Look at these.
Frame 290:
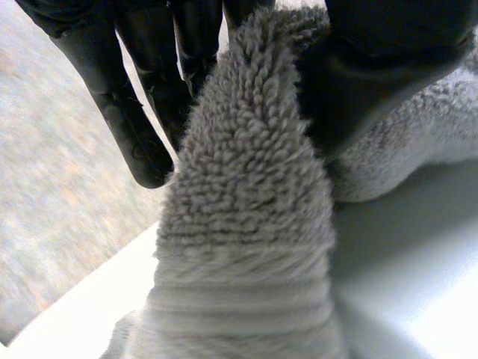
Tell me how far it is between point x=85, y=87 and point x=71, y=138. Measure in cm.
10.2 centimeters
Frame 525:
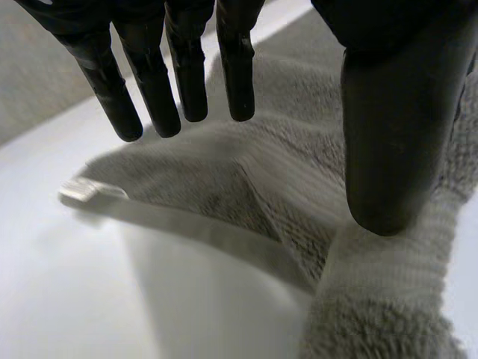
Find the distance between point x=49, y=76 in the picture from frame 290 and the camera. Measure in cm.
54.3 centimeters
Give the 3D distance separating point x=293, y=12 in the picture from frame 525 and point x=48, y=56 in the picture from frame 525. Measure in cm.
49.4 centimeters
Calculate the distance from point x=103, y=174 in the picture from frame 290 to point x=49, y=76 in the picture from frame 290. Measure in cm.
20.4 centimeters
